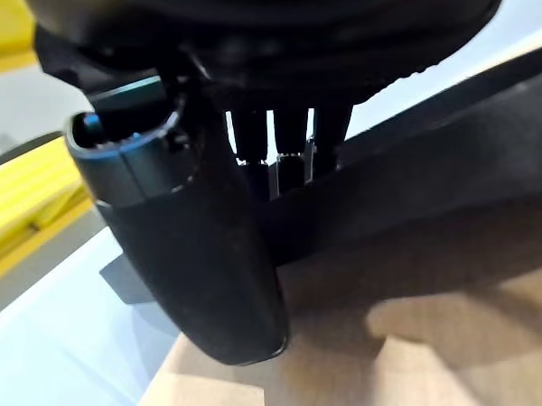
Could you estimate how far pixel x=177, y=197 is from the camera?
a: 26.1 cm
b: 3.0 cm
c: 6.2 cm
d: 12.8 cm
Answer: c: 6.2 cm
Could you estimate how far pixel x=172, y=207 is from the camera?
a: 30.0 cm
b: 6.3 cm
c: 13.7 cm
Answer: b: 6.3 cm
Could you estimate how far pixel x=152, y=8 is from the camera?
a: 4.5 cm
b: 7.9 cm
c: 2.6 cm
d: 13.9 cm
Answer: a: 4.5 cm
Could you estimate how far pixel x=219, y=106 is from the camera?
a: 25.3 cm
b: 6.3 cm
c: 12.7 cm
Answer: b: 6.3 cm
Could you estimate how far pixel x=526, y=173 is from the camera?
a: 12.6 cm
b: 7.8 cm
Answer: b: 7.8 cm
